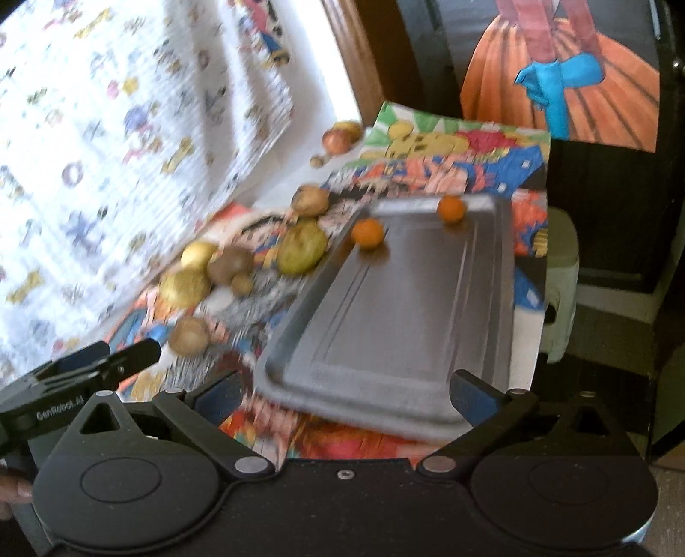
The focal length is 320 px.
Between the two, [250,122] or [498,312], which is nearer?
[498,312]

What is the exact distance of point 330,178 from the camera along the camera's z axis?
0.56 meters

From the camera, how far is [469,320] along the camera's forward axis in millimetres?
255

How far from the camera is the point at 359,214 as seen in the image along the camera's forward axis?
0.42 m

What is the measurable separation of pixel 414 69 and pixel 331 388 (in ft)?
2.73

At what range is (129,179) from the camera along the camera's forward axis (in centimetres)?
36.2

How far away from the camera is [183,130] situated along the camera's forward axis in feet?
1.33

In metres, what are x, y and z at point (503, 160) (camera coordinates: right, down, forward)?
(0.215, -0.183, 0.370)

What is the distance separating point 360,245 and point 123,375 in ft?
0.92

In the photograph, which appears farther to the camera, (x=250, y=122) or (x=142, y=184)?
(x=250, y=122)

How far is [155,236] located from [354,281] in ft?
1.05

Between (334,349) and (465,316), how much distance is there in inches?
4.62

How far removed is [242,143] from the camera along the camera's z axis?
1.669 feet

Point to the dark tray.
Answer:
(398, 325)

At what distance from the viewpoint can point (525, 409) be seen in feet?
0.23

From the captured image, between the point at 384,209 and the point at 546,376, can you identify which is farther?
the point at 546,376

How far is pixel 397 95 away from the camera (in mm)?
655

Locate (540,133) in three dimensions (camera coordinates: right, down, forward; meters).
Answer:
(0.381, -0.316, 0.485)
